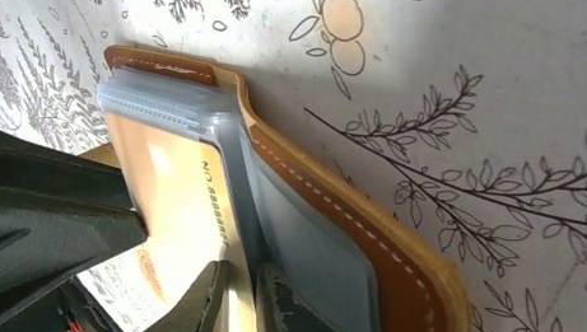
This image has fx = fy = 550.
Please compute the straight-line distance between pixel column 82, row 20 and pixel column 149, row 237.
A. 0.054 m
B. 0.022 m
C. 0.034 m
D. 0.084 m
D. 0.084 m
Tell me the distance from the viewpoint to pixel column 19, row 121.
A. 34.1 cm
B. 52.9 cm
A. 34.1 cm
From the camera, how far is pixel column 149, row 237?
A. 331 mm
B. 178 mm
B. 178 mm
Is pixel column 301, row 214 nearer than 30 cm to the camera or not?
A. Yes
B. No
A. Yes
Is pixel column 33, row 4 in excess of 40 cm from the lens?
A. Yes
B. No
B. No
